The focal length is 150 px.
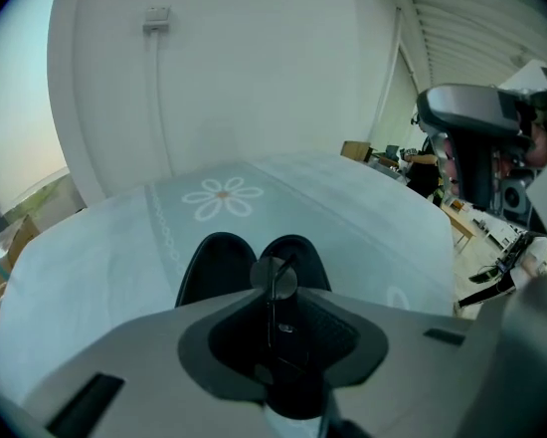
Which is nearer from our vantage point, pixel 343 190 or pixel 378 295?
pixel 378 295

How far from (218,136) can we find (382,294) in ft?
2.346

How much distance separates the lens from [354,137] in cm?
121.0

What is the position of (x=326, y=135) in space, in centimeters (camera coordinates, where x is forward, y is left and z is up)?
(97.0, -38.4, 60.8)

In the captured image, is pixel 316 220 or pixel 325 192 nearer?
pixel 316 220

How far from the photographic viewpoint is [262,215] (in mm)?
254

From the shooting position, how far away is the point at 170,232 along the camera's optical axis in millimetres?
207

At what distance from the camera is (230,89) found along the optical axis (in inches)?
18.65

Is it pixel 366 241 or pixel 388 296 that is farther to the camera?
pixel 366 241

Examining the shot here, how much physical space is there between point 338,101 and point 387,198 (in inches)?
36.23

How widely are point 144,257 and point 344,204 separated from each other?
1.190 ft

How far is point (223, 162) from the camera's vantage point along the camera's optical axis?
2.158 feet

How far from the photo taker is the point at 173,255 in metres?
0.178

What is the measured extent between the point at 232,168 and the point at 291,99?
1.915ft

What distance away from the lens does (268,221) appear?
242 mm

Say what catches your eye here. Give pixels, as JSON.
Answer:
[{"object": "thin-framed glasses", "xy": [268, 274]}]

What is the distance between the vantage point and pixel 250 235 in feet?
0.713

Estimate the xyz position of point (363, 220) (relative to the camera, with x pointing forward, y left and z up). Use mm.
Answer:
(262, -174, -3)
